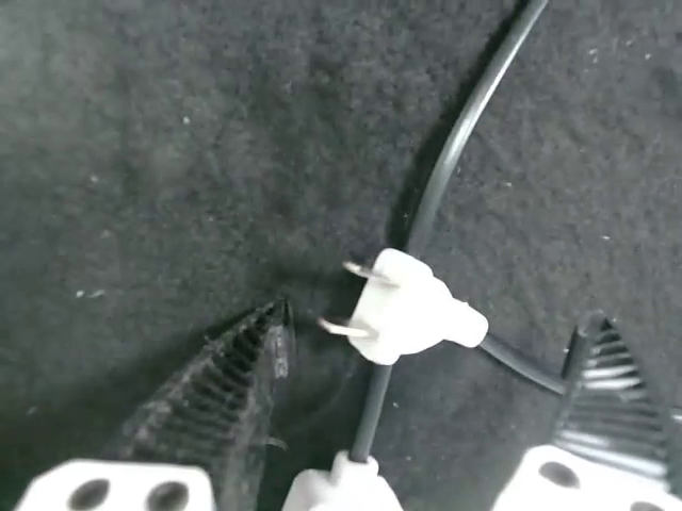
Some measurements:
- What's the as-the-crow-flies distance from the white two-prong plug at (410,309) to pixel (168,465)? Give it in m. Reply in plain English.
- Best guess: 0.059m.
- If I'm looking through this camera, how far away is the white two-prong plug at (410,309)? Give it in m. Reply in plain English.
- I'd estimate 0.110m.
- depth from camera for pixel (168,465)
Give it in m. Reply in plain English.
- Roughly 0.077m.
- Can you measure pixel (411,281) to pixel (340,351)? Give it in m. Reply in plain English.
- Somewhere around 0.029m.
